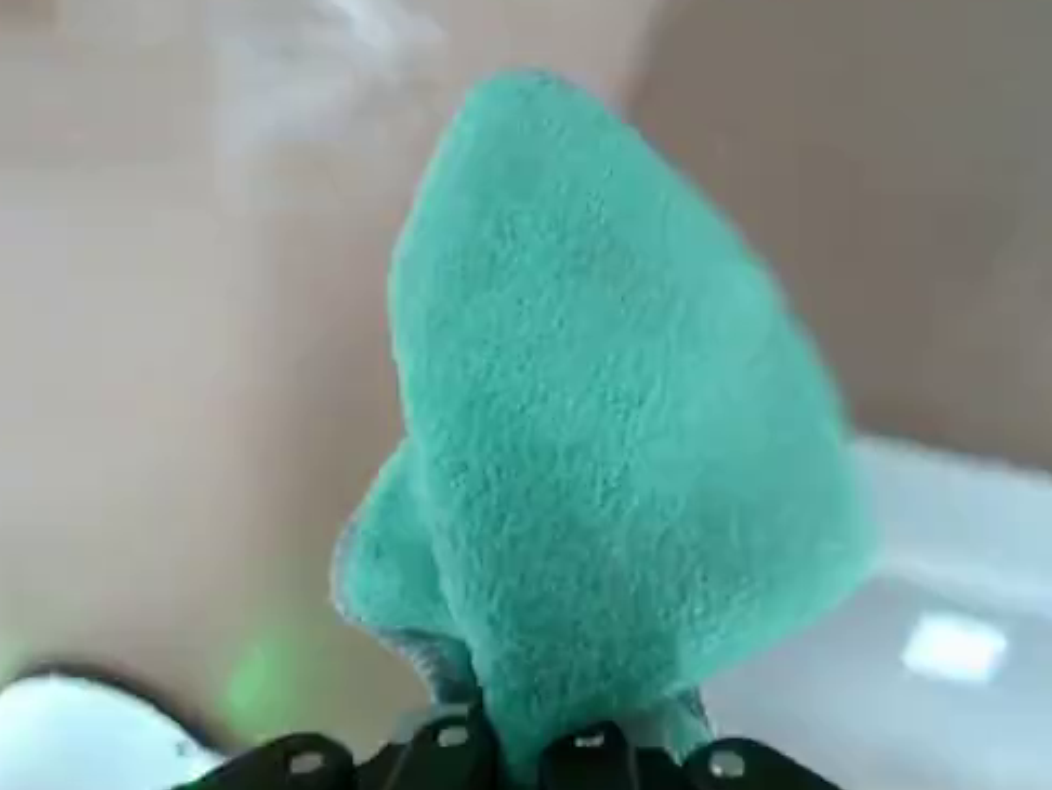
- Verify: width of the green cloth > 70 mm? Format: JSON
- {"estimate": true}
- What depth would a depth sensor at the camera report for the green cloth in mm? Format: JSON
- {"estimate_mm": 132}
